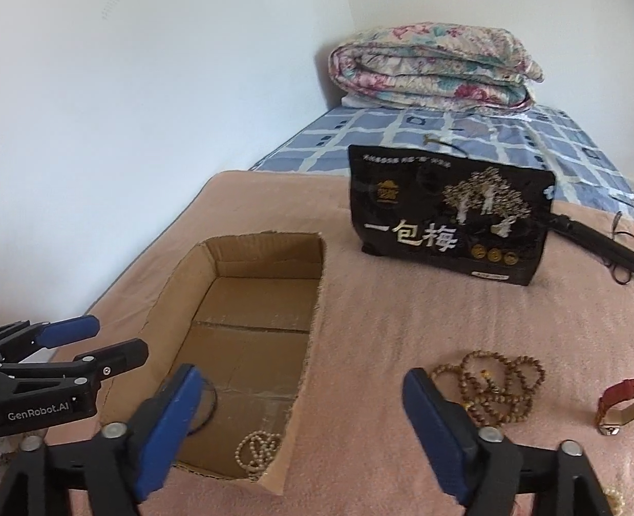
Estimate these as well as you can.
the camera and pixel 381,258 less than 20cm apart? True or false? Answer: False
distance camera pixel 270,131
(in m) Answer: About 0.828m from the camera.
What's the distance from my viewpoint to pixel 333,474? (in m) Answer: Roughly 0.208m from the viewpoint.
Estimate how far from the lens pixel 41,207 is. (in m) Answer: Roughly 0.326m from the viewpoint.
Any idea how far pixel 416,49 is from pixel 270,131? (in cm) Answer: Straight line: 56.7cm.
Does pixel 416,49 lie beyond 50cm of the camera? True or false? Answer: True
